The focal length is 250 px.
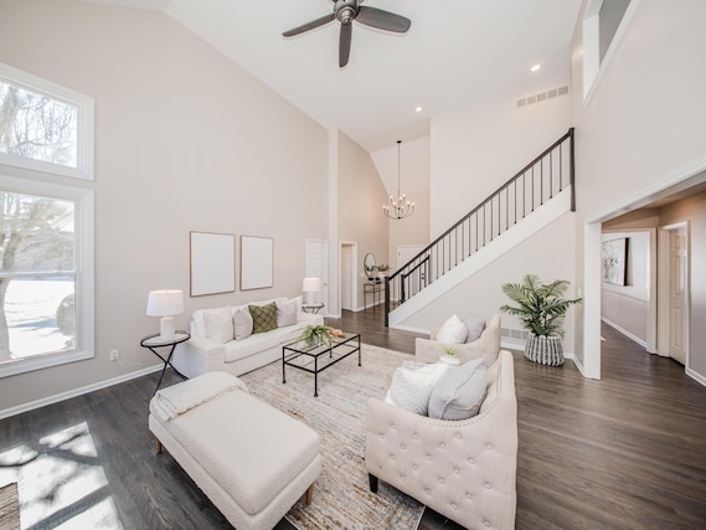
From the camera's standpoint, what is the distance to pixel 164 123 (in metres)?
3.45

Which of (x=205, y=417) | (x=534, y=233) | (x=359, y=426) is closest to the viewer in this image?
(x=205, y=417)

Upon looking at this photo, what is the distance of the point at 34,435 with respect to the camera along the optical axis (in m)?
2.14

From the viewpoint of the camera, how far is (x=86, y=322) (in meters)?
2.81

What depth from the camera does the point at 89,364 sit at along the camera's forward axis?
9.34 feet

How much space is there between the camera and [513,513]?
1.22 m

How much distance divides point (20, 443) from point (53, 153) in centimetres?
279

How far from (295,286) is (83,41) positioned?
4.56 metres

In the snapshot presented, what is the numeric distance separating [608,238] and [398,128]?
536cm

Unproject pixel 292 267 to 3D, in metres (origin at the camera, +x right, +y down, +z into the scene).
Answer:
(-1.38, 0.06, 5.64)

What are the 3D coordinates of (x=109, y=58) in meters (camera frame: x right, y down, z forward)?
(-2.93, -2.47, 2.98)

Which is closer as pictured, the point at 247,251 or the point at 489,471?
the point at 489,471

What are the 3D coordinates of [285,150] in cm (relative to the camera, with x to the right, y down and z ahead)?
(-146, -245, 540)

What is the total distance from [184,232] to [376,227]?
18.8ft

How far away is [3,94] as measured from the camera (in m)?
2.40

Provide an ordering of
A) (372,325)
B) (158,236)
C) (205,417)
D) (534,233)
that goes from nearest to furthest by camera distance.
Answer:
(205,417) → (158,236) → (534,233) → (372,325)

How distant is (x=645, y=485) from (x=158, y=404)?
11.2 feet

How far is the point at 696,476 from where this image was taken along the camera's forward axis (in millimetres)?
1771

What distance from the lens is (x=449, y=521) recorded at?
1474 millimetres

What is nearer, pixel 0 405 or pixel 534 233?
pixel 0 405

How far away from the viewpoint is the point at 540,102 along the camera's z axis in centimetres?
508

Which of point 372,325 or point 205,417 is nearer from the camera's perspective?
point 205,417

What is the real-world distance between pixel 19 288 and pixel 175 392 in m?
2.22
